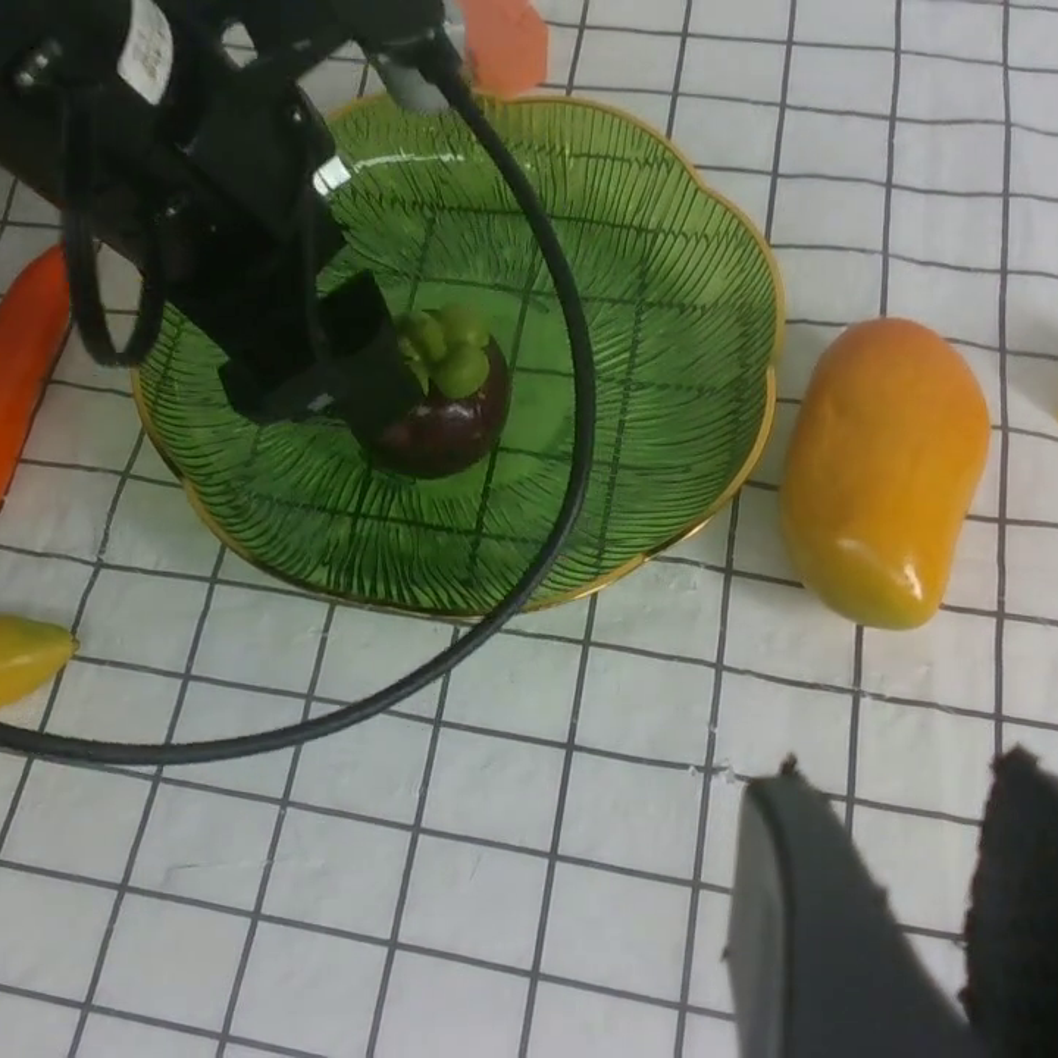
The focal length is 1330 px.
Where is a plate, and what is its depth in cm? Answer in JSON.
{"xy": [393, 541], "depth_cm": 51.4}
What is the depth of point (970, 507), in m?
0.50
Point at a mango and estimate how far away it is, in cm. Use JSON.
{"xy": [889, 445], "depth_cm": 45.5}
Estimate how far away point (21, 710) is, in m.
0.50
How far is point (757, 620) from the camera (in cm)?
48.8
